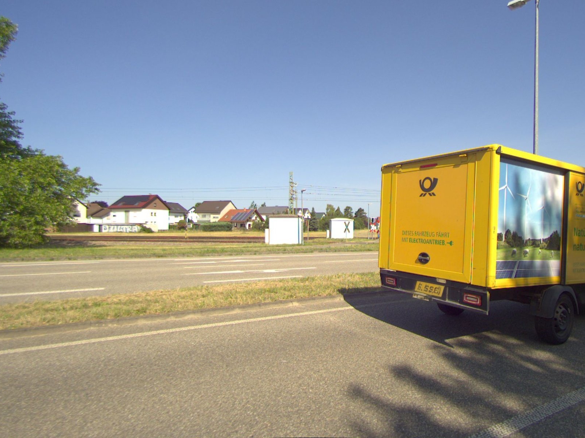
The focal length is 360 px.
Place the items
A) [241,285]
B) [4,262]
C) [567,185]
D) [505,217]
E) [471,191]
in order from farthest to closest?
[4,262], [241,285], [567,185], [505,217], [471,191]

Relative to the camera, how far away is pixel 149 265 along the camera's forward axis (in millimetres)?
13434

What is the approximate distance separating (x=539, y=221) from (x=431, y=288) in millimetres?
1946

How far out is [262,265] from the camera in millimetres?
13516

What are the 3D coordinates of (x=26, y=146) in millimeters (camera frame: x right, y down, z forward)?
(-21948, -5776, 31346)

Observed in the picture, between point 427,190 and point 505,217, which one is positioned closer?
point 427,190

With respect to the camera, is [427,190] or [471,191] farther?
[471,191]

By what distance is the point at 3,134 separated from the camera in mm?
27567

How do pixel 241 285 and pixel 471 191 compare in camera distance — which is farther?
pixel 241 285

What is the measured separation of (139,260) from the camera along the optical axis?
15.8 metres

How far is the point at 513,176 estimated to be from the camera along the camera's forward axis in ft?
12.9

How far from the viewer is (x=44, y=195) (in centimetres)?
2575

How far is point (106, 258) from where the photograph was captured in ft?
54.8

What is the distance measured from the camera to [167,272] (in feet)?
39.1

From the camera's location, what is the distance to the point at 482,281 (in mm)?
3682

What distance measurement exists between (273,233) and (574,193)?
2802 centimetres

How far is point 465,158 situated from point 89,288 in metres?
8.77

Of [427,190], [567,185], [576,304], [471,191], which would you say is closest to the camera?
[427,190]

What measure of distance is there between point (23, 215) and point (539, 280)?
2758 cm

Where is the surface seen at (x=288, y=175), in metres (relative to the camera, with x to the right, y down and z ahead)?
(-0.46, -5.54, 47.28)

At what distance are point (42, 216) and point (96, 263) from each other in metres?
14.4

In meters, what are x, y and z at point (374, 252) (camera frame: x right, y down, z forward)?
(0.84, 0.33, 3.63)

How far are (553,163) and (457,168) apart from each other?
5.51ft
